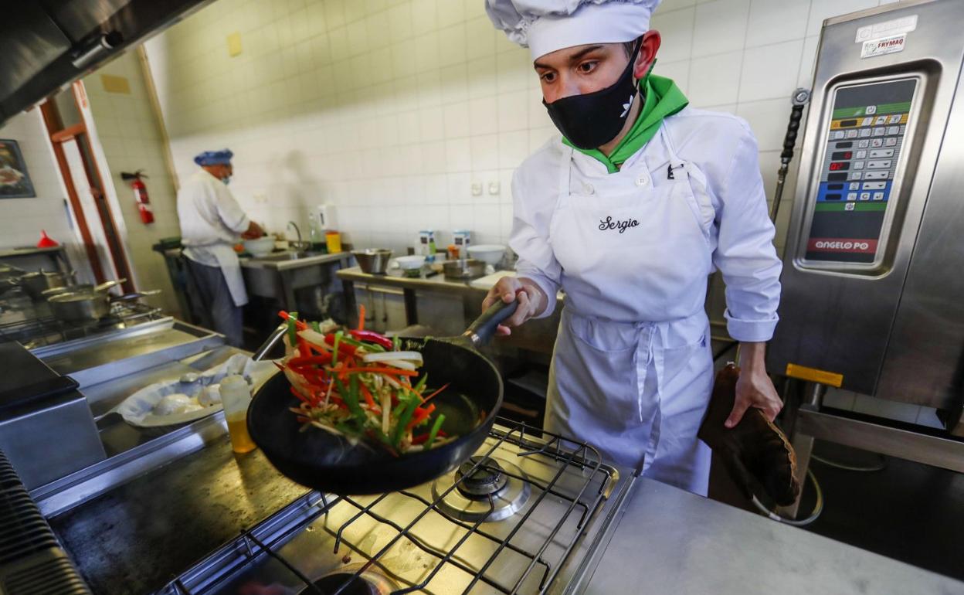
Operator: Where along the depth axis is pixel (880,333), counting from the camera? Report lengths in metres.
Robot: About 1.331 m.
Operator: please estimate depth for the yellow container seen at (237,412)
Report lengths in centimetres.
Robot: Around 92.0 cm.
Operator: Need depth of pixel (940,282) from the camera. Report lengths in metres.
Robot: Depth: 1.233 m.
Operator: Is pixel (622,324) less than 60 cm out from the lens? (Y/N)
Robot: N
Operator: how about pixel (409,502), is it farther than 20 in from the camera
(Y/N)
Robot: Y
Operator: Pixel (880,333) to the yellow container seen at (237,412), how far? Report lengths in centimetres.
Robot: Roughly 158.7 cm in a straight line.
